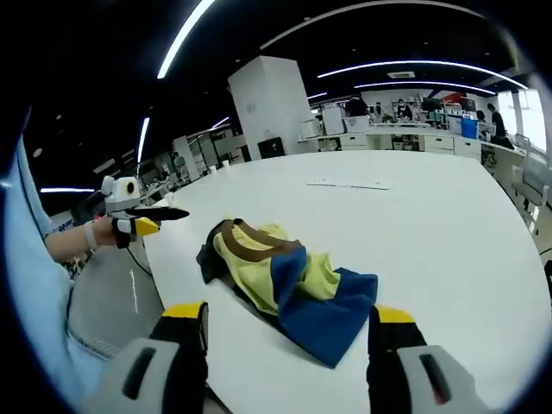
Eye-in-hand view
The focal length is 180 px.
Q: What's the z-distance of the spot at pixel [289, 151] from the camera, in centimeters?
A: Its depth is about 285.5 centimeters.
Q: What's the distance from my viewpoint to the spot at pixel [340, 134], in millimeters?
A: Looks like 2221 millimeters.
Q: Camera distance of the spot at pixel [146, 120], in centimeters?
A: Close to 292.1 centimeters.
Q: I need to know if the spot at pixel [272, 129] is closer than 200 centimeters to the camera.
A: nope
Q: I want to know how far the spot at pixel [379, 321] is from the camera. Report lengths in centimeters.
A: I'd estimate 7.7 centimeters.
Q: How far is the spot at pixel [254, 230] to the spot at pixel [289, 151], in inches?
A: That's roughly 110.3 inches.
